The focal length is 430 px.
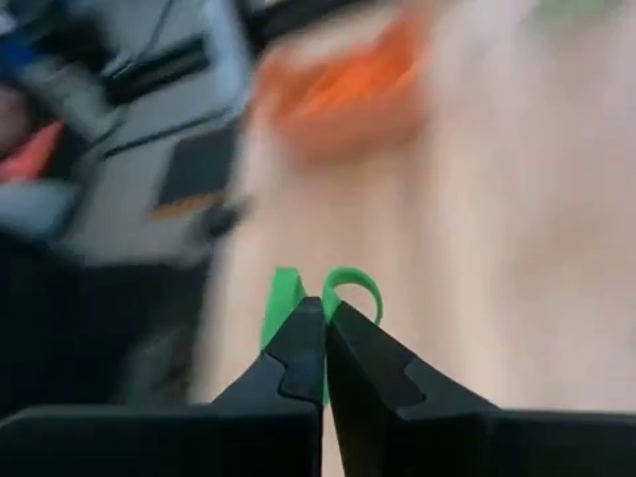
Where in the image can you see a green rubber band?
[284,300]

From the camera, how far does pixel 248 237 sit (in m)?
0.387

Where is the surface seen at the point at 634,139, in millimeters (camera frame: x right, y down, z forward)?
(205, -64, 293)

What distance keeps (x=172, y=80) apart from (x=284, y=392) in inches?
24.64

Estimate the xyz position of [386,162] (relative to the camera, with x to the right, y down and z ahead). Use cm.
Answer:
(5.7, -6.4, 36.8)

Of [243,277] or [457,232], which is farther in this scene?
[243,277]

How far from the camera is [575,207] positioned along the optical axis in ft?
0.935

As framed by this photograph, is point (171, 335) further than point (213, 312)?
No

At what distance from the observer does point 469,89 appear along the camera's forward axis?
0.372m

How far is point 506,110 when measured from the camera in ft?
1.136

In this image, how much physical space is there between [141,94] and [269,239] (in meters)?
0.392

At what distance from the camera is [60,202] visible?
71.5 cm

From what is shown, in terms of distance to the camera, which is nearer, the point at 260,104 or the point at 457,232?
the point at 457,232

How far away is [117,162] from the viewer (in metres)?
2.184

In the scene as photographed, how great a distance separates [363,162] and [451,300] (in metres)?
0.149

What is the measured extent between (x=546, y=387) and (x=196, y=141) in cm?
194.9

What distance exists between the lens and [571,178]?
29.6 centimetres

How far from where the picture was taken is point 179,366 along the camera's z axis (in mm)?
304
